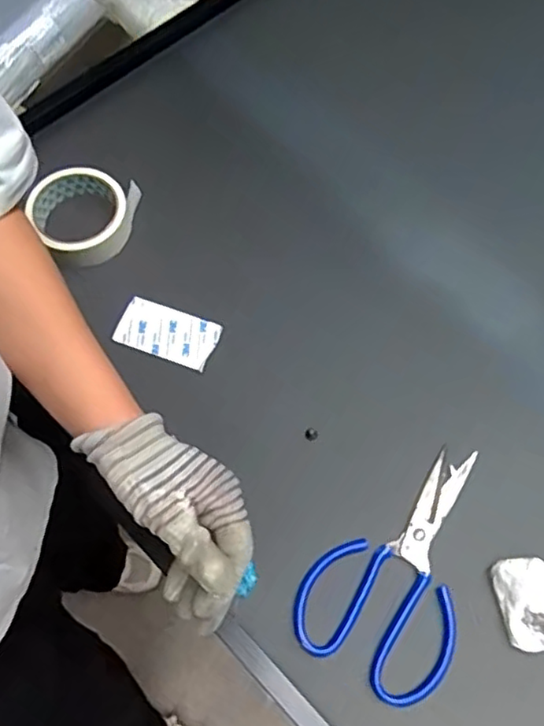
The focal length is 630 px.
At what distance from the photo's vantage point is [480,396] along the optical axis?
640 mm

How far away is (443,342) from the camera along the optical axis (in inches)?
25.84

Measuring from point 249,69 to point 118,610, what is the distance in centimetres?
104.8

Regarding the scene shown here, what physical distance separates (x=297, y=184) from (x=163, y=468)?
0.451 m

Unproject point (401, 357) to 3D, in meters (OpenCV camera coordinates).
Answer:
(0.140, -0.006, 0.679)

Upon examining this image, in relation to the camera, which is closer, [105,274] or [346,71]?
[105,274]

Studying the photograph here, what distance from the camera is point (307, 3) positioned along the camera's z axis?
0.835m

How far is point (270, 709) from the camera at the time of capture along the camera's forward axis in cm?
125.2

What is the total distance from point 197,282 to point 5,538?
1.217 feet

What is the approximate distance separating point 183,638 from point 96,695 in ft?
1.822

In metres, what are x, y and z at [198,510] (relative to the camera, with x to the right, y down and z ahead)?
(-0.045, 0.090, 0.380)

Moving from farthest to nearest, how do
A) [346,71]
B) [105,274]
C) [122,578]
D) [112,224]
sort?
[122,578] > [346,71] > [105,274] > [112,224]

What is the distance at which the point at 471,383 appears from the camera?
643 millimetres

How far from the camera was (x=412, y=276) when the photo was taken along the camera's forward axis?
0.674m

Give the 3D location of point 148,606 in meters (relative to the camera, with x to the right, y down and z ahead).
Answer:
(-0.257, 0.507, 1.299)

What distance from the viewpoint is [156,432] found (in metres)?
0.393

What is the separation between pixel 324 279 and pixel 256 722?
3.193 feet

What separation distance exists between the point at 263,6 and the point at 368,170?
0.839 ft

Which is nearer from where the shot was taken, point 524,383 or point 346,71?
point 524,383

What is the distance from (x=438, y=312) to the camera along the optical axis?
656 mm

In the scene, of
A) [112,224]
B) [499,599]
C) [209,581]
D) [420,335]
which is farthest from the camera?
[420,335]

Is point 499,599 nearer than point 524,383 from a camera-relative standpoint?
Yes

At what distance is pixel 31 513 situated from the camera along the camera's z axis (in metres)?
0.549
